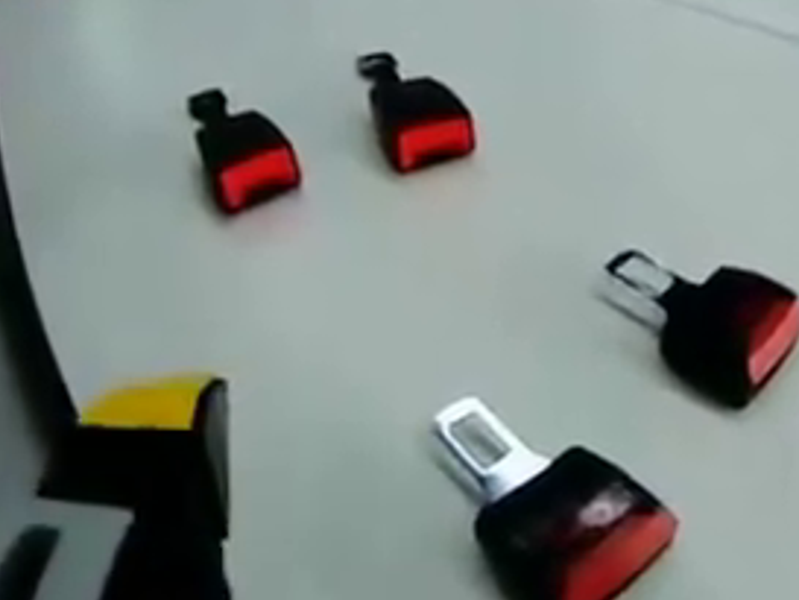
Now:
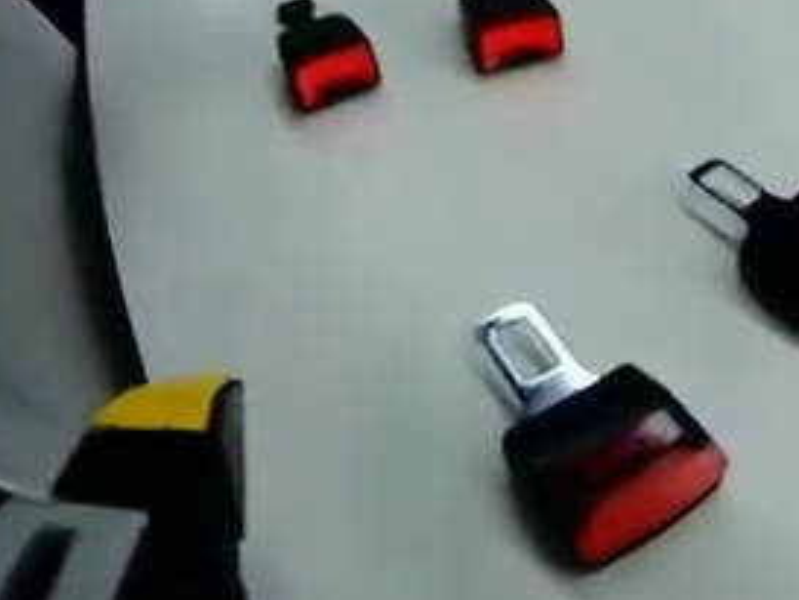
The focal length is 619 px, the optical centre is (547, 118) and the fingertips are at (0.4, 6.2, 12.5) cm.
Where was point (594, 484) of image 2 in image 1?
[565, 550]
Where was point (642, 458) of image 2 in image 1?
[604, 524]
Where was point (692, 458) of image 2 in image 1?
[647, 521]
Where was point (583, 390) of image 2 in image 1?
[539, 473]
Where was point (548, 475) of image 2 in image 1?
[521, 548]
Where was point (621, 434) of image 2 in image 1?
[582, 506]
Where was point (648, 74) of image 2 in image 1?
[555, 168]
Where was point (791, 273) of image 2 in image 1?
[710, 352]
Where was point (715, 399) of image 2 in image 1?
[655, 470]
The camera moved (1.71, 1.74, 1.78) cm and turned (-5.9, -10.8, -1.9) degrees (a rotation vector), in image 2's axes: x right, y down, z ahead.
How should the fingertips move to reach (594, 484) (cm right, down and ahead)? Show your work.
Same point in image 1: (565, 550)
Lens distortion: too large to triangulate
Estimated depth ~ 13.1 cm
Right of the camera ~ 1.1 cm
Down from the camera ~ 8.9 cm
Offset = (right, down, depth) - fingertips = (1.1, 8.9, 13.1) - (0.4, 6.2, 12.5) = (0.7, 2.7, 0.6) cm
Between the fingers? no
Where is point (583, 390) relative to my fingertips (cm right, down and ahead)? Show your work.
Same point in image 1: (539, 473)
Lens distortion: too large to triangulate
Estimated depth ~ 15.6 cm
Right of the camera ~ 1.0 cm
Down from the camera ~ 7.4 cm
Offset = (right, down, depth) - fingertips = (1.0, 7.4, 15.6) - (0.4, 6.2, 12.5) = (0.6, 1.2, 3.1) cm
Between the fingers? no
